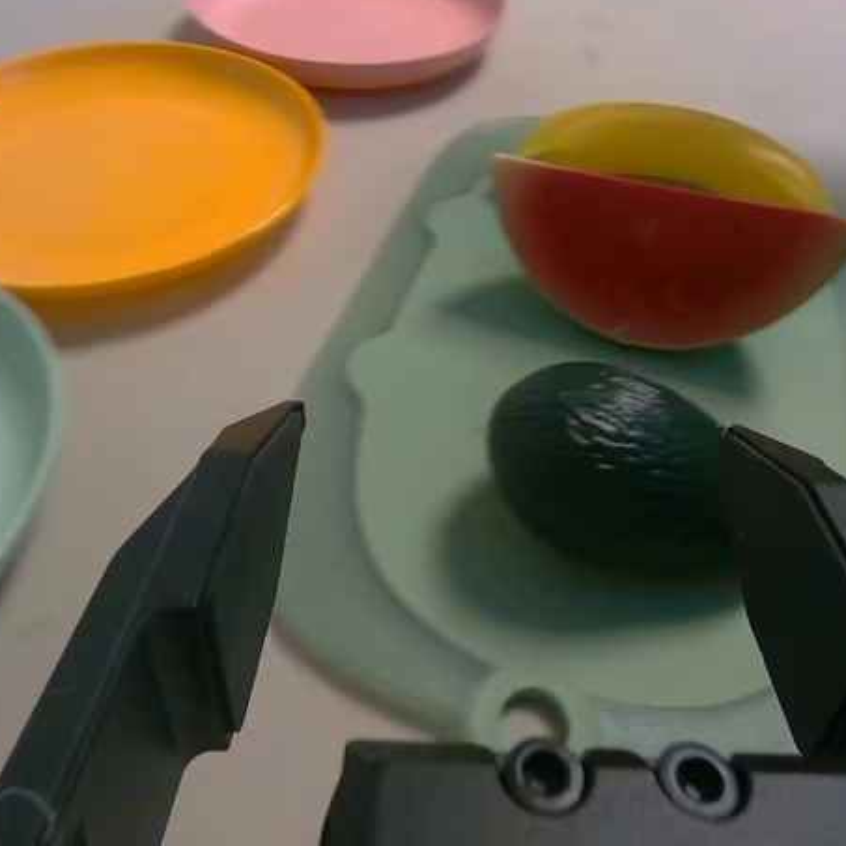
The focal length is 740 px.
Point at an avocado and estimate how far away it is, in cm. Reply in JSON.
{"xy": [606, 458], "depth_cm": 17.6}
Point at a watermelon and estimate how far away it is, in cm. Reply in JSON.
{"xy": [656, 266], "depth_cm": 23.3}
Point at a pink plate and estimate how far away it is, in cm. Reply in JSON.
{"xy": [352, 19], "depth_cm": 45.9}
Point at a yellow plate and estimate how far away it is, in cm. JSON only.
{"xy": [103, 165], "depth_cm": 33.9}
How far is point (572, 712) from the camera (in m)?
0.18
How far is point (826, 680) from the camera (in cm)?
8.8
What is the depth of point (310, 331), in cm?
28.0
